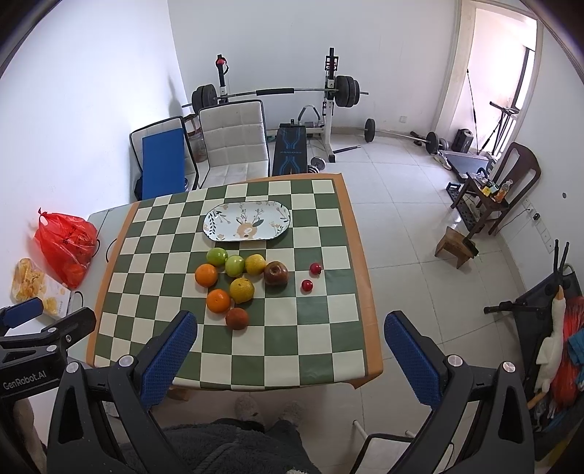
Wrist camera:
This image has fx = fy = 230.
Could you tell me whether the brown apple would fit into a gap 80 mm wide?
yep
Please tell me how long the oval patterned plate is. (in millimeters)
284 mm
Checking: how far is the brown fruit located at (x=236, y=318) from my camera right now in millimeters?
505 mm
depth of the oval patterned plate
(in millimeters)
725 mm
